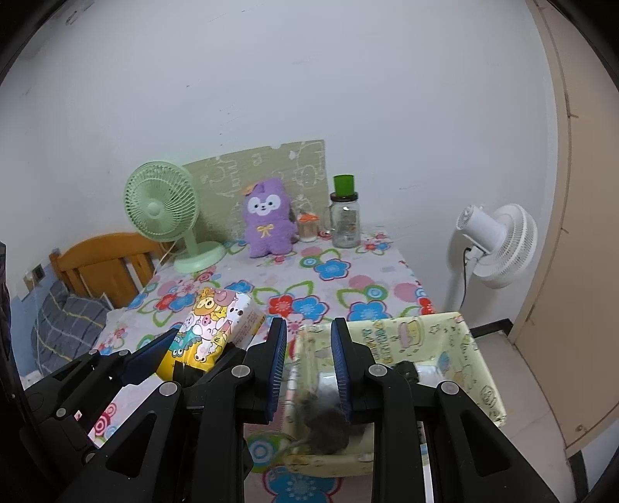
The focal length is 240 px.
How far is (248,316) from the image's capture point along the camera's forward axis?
139 millimetres

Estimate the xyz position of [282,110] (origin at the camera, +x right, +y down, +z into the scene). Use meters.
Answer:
(-0.071, -0.440, 0.571)

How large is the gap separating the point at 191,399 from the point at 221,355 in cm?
5.7

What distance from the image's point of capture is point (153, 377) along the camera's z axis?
315 millimetres

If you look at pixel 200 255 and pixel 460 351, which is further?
pixel 200 255

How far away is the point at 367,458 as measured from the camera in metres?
0.128

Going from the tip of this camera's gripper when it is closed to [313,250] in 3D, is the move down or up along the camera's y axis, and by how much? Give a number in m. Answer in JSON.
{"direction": "up", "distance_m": 0.077}

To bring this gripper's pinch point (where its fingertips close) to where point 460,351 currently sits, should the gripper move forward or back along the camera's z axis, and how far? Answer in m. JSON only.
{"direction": "forward", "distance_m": 0.086}

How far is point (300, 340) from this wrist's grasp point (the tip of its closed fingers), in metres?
0.125

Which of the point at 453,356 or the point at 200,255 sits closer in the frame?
the point at 453,356

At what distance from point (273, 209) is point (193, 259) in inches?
10.84

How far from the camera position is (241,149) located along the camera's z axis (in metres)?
0.629

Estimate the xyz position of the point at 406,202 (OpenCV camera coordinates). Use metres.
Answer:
(0.317, -0.203, 0.704)

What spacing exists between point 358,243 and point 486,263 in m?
0.429

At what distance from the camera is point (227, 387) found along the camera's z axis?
69 mm

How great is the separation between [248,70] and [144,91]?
37.3cm

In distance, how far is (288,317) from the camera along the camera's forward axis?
42.6 cm

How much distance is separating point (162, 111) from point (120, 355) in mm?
780

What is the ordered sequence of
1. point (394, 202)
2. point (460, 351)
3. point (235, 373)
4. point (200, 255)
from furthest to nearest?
point (394, 202) > point (200, 255) > point (460, 351) > point (235, 373)

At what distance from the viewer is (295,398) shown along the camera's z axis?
187mm

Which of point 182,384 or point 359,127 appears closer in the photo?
point 182,384

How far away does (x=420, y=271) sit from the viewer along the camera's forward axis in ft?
2.718

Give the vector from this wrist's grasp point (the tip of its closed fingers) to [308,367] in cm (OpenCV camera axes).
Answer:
(0.0, 7.6, 11.6)

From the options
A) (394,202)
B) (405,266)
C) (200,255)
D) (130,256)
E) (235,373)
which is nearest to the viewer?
(235,373)

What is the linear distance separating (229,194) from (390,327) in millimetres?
630

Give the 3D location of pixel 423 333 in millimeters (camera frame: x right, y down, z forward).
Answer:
(138, 81, 253)

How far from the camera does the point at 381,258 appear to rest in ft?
1.854
